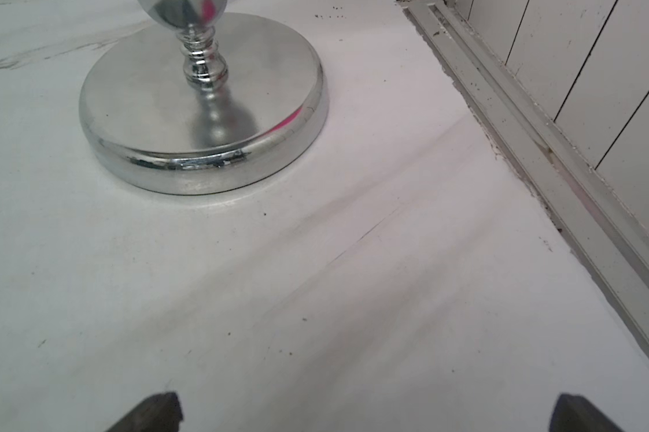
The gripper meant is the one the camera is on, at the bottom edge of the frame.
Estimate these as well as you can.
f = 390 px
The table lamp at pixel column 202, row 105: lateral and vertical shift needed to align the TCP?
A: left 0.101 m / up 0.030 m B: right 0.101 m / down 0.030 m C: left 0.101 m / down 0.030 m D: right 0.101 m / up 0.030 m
A
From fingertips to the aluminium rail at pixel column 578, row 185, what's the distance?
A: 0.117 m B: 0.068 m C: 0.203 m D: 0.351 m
C
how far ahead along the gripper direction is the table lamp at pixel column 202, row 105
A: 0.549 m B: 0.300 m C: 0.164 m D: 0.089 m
C
